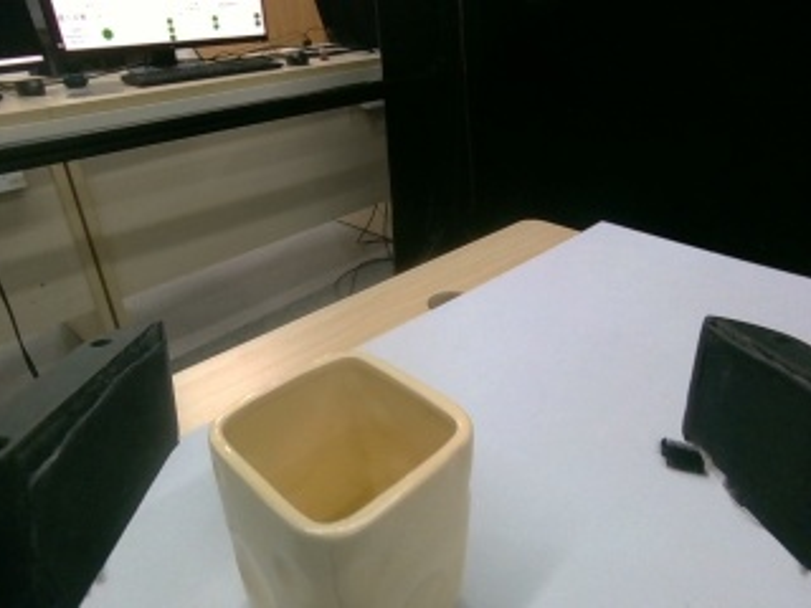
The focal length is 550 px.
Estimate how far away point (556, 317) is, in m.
0.48
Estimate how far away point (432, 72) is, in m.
1.39
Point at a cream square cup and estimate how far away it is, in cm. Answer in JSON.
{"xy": [343, 449], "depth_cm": 27.1}
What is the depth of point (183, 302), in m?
1.80
